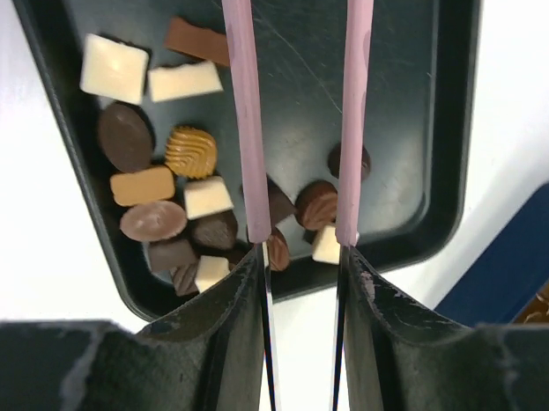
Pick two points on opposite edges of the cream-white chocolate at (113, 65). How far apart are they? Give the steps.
True size ≈ 2.6 cm
Opposite edges: (106, 96), (119, 43)
Size in the image = √((119 − 106)² + (96 − 43)²) = 55 px
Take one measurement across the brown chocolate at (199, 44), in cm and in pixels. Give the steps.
True size ≈ 1.4 cm
Opposite edges: (196, 56), (204, 28)
Size in the image = √((204 − 196)² + (56 − 28)²) = 29 px
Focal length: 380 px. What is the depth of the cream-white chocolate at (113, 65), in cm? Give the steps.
Depth = focal length × true size / size in the image = 380 × 2.6 / 55 = 18.0 cm
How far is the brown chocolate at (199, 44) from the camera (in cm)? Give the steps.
Depth = focal length × true size / size in the image = 380 × 1.4 / 29 = 18.3 cm
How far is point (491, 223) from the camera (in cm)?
33.1
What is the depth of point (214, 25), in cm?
20.7
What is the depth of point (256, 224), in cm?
12.3
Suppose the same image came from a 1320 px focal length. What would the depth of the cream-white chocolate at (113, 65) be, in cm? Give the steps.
Depth = focal length × true size / size in the image = 1320 × 2.6 / 55 = 62.4 cm
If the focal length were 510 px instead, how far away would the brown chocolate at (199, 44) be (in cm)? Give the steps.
Depth = focal length × true size / size in the image = 510 × 1.4 / 29 = 24.6 cm
